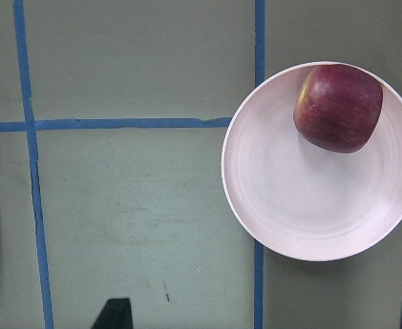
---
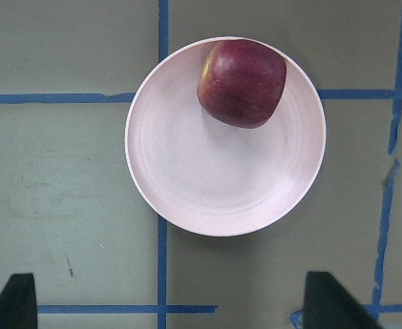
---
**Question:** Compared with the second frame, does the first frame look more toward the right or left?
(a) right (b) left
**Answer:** b

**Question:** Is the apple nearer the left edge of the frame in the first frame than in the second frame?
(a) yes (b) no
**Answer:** b

